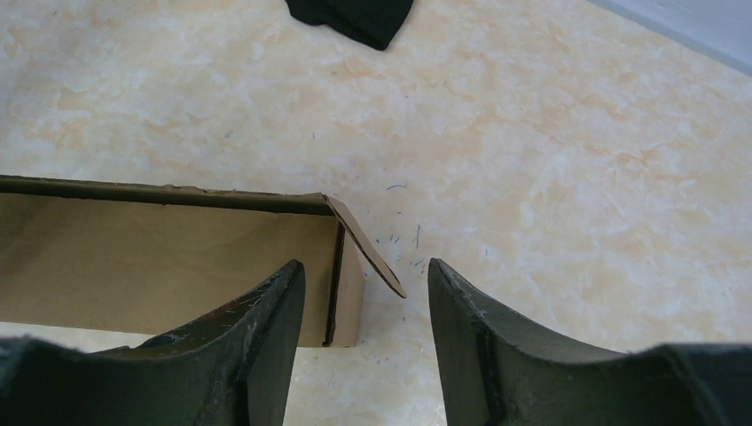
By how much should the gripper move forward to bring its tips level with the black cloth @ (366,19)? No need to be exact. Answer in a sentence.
The axial distance from the jaws to the black cloth @ (366,19) is 0.38 meters.
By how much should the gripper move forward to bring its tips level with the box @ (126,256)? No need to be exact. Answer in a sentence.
The axial distance from the jaws to the box @ (126,256) is 0.02 meters.
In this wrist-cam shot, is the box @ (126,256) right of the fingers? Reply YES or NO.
NO.
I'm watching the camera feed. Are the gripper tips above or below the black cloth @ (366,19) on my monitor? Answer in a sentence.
The gripper tips appear below the black cloth @ (366,19) in the picture.
